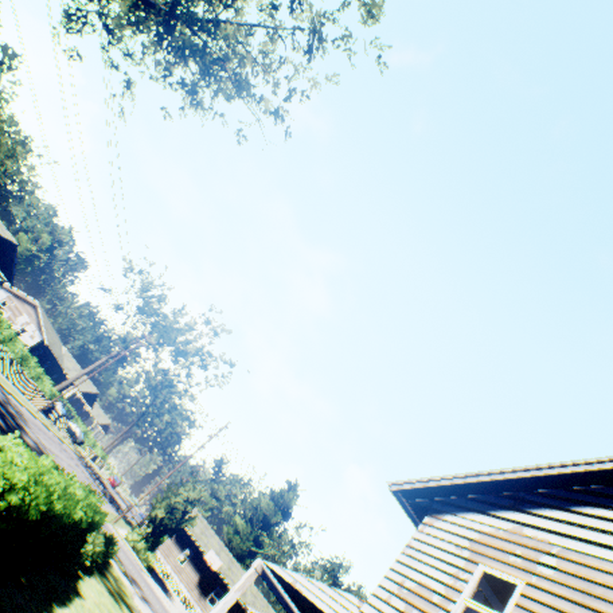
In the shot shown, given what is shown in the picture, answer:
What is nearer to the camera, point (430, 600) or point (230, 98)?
point (430, 600)

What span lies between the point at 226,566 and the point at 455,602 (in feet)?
152

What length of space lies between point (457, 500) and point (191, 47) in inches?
880

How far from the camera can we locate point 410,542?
11.1 meters

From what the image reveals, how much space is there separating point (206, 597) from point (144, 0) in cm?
5133

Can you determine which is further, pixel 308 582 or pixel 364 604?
pixel 308 582

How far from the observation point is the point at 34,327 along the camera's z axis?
56865 mm

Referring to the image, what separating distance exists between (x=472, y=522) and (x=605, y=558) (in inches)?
112

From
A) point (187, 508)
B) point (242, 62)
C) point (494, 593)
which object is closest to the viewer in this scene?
point (494, 593)

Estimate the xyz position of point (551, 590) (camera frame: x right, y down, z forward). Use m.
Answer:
(4.32, 5.02, 8.13)

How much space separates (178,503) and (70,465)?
919cm

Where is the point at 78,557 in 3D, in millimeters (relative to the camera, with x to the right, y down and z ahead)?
(-6891, 7477, 12938)

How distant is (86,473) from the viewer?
43936 mm

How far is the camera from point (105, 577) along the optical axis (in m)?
17.8

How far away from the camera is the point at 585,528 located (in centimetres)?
877

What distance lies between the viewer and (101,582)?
648 inches

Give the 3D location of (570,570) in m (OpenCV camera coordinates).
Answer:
(4.72, 4.73, 8.25)

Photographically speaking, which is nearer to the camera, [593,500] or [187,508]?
[593,500]

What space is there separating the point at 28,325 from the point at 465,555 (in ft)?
205

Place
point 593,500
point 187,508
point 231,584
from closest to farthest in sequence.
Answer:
1. point 593,500
2. point 187,508
3. point 231,584

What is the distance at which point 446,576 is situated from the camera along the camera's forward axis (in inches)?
379

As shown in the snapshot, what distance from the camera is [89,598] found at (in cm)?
1336

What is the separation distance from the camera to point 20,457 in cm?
613
